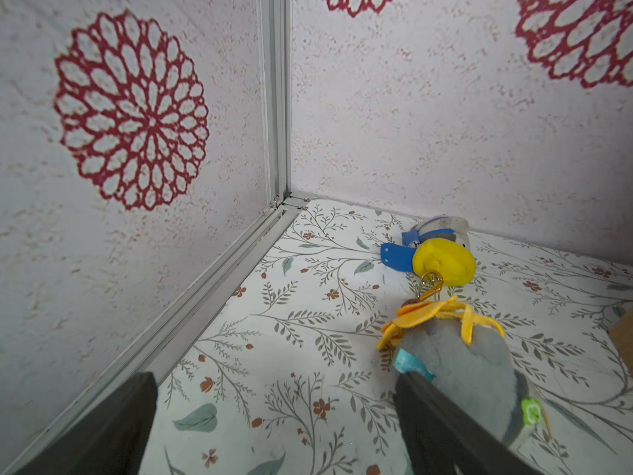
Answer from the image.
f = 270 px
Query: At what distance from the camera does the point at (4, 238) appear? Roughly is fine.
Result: 6 inches.
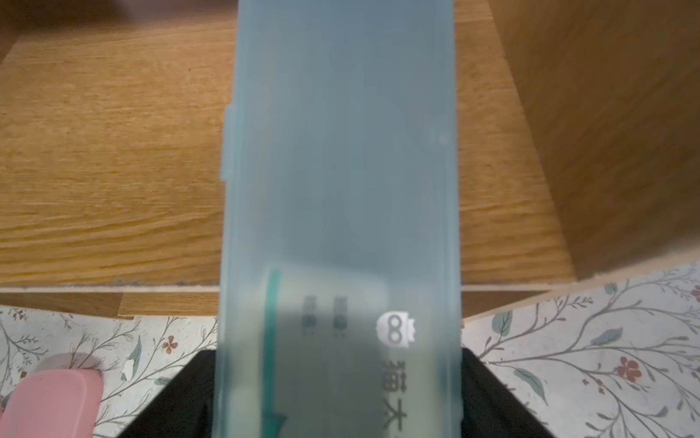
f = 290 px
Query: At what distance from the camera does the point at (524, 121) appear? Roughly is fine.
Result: 5 inches.
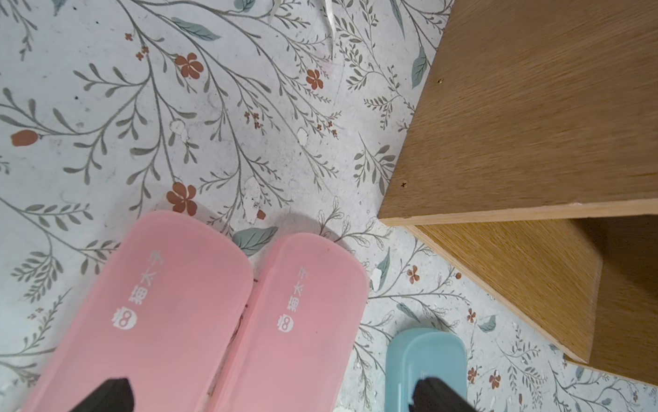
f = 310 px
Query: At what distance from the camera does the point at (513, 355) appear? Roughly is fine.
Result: 13 inches.
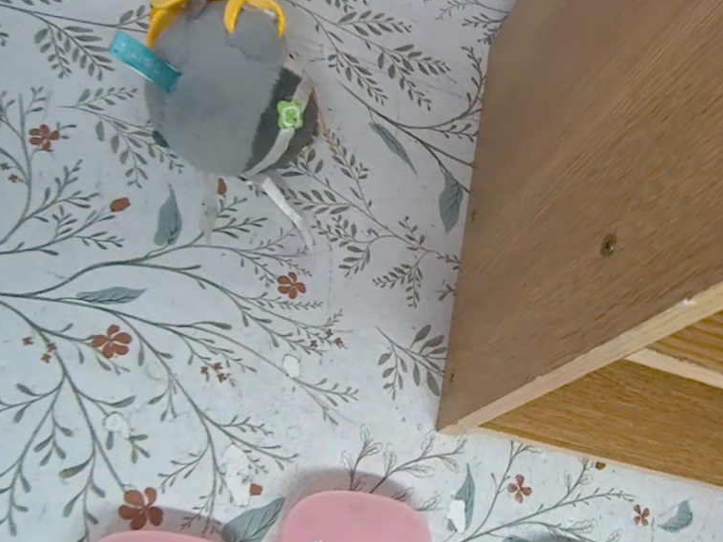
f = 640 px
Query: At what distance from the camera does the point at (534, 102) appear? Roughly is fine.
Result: 13 inches.
